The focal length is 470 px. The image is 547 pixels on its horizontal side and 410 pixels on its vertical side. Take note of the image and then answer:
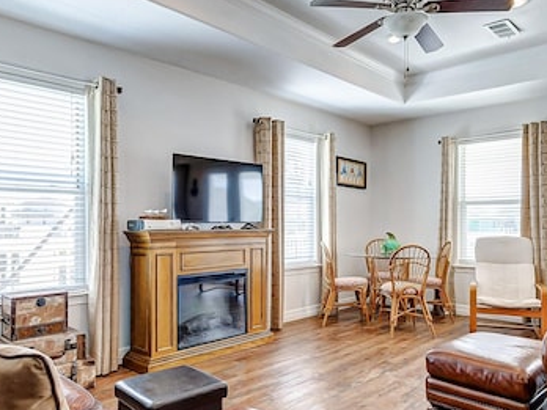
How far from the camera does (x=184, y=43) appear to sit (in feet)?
12.5

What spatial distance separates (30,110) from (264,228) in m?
2.31

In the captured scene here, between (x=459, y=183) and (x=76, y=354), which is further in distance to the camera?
(x=459, y=183)

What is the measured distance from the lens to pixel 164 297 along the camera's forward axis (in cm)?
367

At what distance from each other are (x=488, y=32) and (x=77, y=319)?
421 centimetres

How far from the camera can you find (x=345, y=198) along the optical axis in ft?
20.2

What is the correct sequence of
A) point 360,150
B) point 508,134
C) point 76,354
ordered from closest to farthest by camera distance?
point 76,354 < point 508,134 < point 360,150

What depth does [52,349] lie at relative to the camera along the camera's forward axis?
3.01m

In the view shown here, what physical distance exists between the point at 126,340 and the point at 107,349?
306 mm

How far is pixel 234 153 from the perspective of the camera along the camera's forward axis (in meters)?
4.87

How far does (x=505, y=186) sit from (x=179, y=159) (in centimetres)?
373

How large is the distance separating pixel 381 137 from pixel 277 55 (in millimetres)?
2894

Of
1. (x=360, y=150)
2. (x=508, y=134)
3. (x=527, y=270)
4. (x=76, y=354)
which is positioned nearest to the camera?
(x=76, y=354)

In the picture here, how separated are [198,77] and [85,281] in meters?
2.13

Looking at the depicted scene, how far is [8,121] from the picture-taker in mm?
3423

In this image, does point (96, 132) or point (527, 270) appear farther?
point (527, 270)

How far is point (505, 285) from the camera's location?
4.45 meters

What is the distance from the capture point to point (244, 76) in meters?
4.59

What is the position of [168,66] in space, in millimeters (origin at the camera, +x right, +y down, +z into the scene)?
(-902, -1191, 4337)

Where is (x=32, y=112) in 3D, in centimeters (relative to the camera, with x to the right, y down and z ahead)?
(-170, -64, 353)

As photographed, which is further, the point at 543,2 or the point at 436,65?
the point at 436,65

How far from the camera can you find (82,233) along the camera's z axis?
147 inches

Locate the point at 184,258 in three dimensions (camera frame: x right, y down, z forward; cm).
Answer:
(-71, 45, 384)
